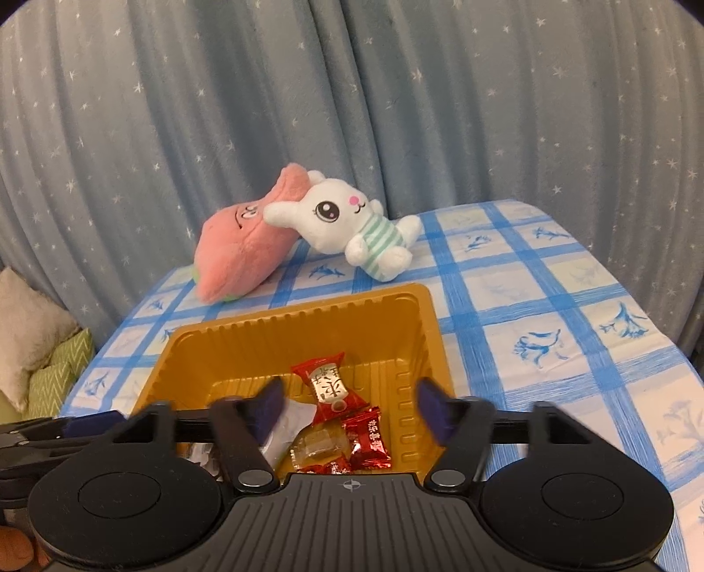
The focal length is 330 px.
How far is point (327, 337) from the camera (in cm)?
30.0
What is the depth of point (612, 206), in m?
0.613
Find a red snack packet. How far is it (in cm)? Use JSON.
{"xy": [319, 374], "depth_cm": 26.8}
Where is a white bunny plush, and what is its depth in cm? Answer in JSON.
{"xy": [335, 217], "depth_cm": 37.3}
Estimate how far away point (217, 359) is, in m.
0.324
